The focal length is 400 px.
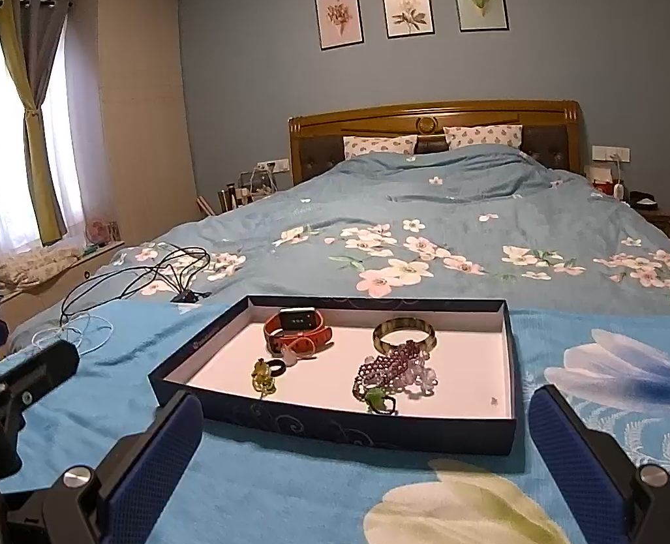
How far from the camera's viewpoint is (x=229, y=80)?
267.0 cm

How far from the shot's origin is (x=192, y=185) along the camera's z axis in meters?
3.068

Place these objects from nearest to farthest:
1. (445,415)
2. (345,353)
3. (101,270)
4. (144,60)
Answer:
(445,415)
(345,353)
(101,270)
(144,60)

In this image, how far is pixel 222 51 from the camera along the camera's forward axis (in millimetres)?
2602

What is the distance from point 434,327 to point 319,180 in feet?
5.461

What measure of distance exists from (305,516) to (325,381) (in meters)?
0.146

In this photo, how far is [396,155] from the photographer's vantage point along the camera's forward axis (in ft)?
6.936

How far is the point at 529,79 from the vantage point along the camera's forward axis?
196.0 centimetres

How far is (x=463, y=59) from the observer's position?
206.3 cm

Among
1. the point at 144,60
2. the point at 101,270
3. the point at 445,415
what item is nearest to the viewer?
the point at 445,415

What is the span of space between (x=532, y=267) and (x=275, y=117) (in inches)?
90.86

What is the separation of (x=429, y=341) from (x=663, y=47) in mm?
2611

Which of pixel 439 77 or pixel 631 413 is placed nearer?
pixel 631 413

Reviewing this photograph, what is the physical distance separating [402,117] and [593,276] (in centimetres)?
184.2

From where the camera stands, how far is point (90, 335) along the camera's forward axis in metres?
0.482

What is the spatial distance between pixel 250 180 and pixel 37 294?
65.09 inches

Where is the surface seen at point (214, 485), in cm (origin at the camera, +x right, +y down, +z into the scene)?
(-8.4, 14.3, 23.6)

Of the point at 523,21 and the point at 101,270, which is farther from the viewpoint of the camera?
the point at 523,21

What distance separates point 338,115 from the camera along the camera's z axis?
2409 mm

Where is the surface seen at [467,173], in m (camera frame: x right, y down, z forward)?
(0.629, -0.478, 1.809)

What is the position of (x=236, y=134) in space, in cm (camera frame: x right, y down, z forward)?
(-74.4, -102.2, 280.9)

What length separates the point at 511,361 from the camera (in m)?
0.296

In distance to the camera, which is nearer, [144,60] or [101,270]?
[101,270]
